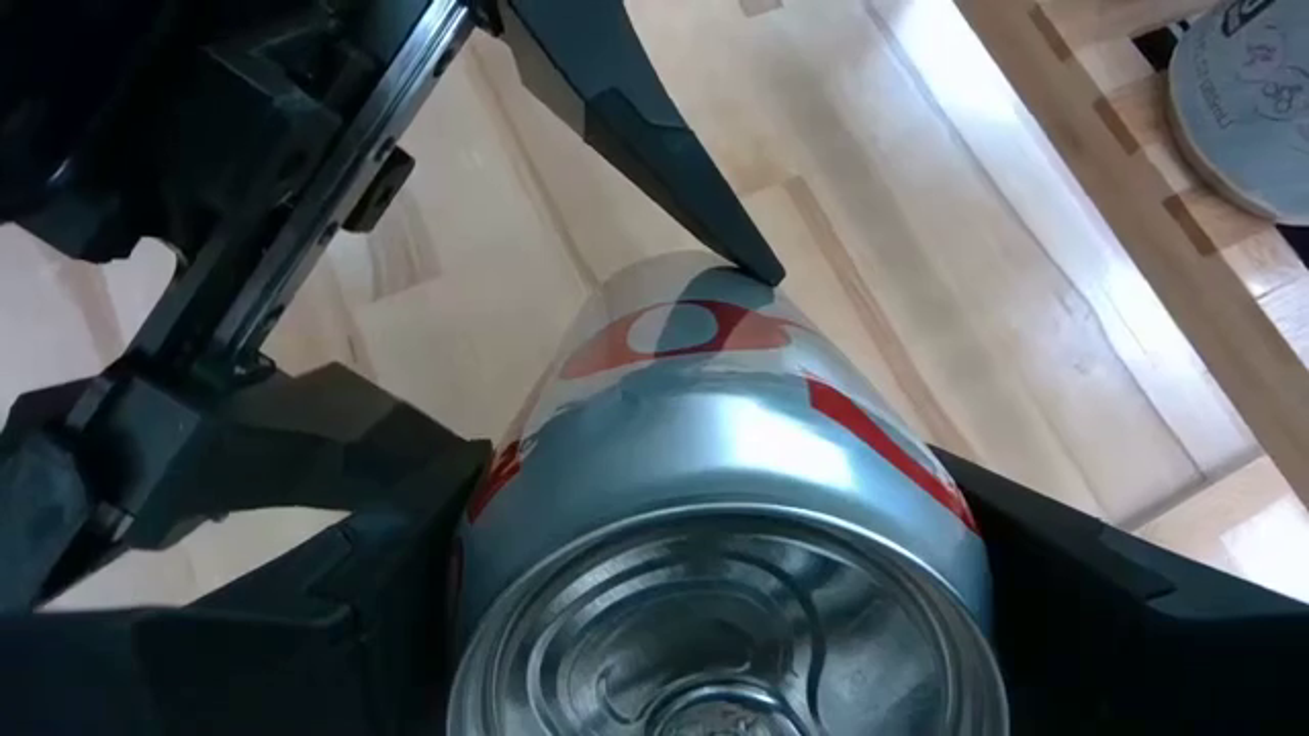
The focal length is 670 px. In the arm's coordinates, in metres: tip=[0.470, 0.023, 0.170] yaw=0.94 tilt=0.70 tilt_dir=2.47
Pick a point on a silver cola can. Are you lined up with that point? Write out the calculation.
Silver cola can: at (720, 575)
Spot straight below the gripper: (713, 474)
Error right in the image ~ -0.005 m
Error up in the image ~ -0.017 m
Image right, in the arm's axes = (cos(yaw), sin(yaw)) = (cos(0.94), sin(0.94)) = (0.590, 0.808)
Image up, in the arm's axes = (-sin(yaw), cos(yaw)) = (-0.808, 0.590)
Move = error right * image right + error up * image up = -0.005 * (0.590, 0.808) + (-0.017) * (-0.808, 0.590) = (0.011, -0.014) m
Goal = tip + move = (0.470, 0.023) + (0.011, -0.014) = (0.481, 0.009) m
Distance to move = sqrt(0.011**2 + (-0.014)**2) = 0.018 m
Lined up (within 0.02 m)? 0.018 < 0.02, so yes
